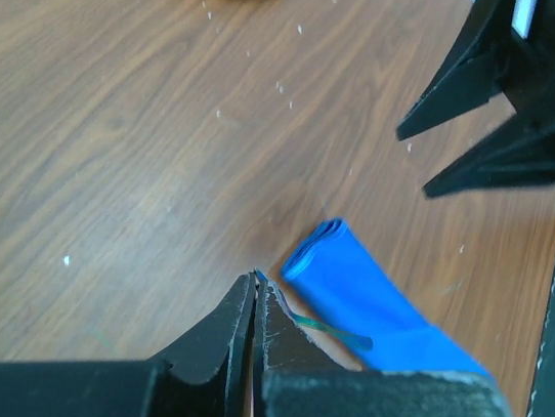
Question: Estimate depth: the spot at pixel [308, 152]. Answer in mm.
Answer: About 426 mm.

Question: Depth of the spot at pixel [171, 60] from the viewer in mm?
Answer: About 385 mm.

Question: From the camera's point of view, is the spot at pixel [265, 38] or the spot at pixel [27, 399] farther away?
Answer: The spot at pixel [265, 38].

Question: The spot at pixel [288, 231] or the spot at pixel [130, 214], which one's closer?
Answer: The spot at pixel [130, 214].

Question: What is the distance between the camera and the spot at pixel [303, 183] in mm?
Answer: About 411 mm.

